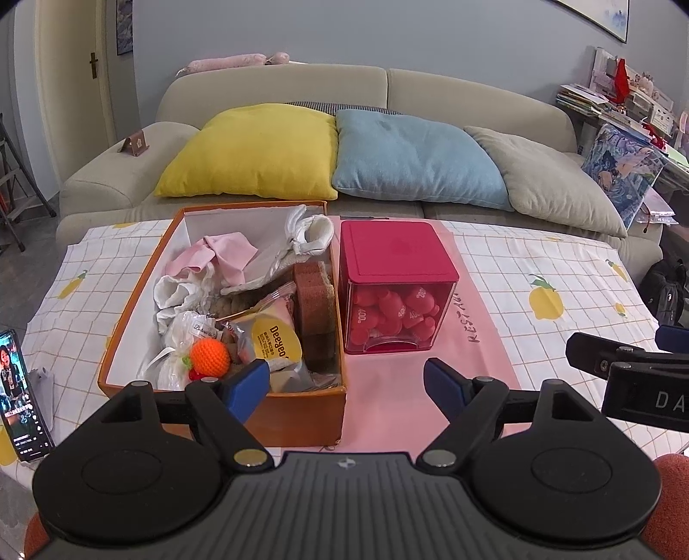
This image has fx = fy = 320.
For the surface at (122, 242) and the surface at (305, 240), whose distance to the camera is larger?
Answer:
surface at (122, 242)
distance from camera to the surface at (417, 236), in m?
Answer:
0.373
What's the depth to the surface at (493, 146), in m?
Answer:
0.756
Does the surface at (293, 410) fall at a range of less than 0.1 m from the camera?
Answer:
No
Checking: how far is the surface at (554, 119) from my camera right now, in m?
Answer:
1.121
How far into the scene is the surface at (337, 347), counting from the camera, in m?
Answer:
0.265
